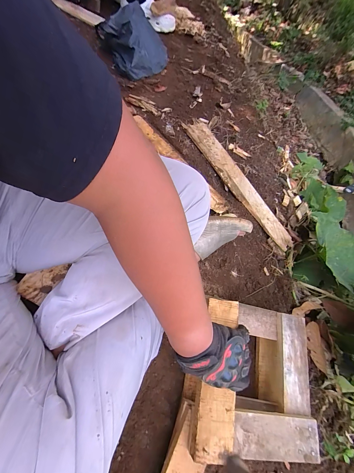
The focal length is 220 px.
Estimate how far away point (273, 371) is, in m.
0.388
